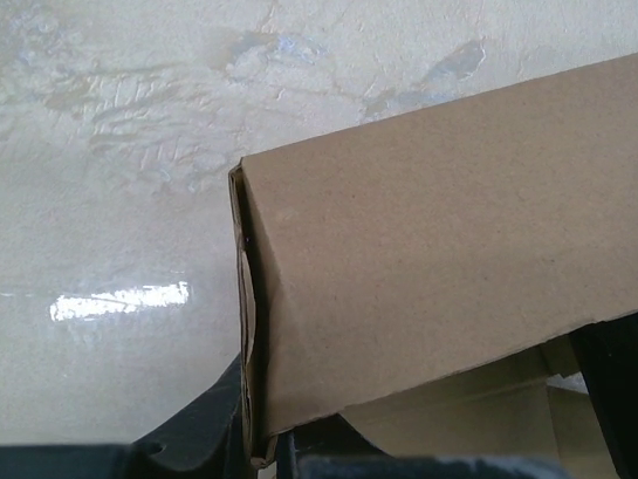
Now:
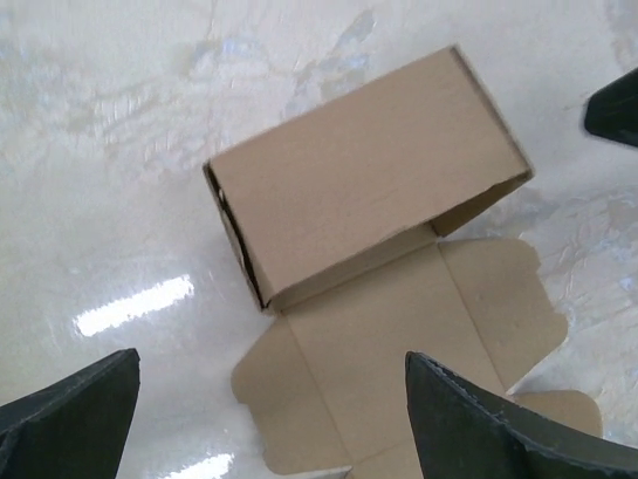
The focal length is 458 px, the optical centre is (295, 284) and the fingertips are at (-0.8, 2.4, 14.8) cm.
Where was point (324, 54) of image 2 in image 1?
[408, 84]
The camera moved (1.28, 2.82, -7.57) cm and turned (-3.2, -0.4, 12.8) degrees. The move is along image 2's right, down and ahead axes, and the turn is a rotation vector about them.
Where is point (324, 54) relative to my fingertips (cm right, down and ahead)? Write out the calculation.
Same point in image 1: (408, 84)
Lens distortion: small
With the camera's turn undone = (408, 84) rotated by (3.2, 0.4, -12.8) degrees = (363, 31)
Parallax in x = 363 - 324 = 39 px
Pixels from centre = 363 - 295 = 68 px
Depth = (focal length * move right - pixels from centre * move ahead) / parallax = (458 * 1.28 - 68 * (-7.57)) / 39 = (586.24 - (-514.76)) / 39 = 1101 / 39 = 28.2 cm
Right of the camera = (x - centre x) * depth / focal length = (324 - 295) * 28.2 / 458 = 1.8 cm
Down from the camera = (y - centre y) * depth / focal length = (54 - 284) * 28.2 / 458 = -14.2 cm
From the fingertips = (right, down, depth) - fingertips = (1.8, -14.2, 28.2) - (-0.8, 2.4, 14.8) = (2.6, -16.6, 13.4) cm
Would the fingertips close on that exact spot? no
